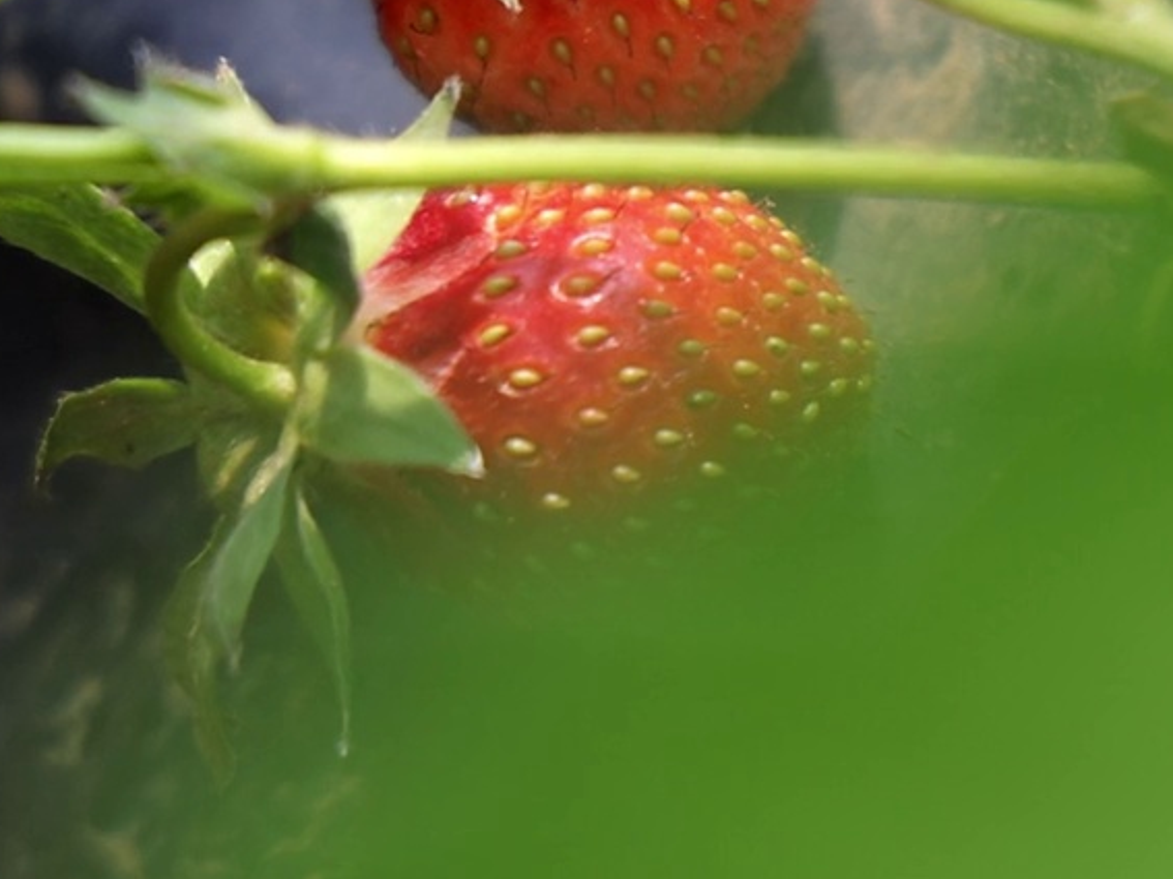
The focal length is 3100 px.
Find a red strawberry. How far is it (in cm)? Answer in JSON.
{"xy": [615, 350], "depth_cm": 20.2}
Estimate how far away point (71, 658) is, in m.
0.272
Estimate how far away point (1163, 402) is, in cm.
9.2
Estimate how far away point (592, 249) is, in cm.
20.4
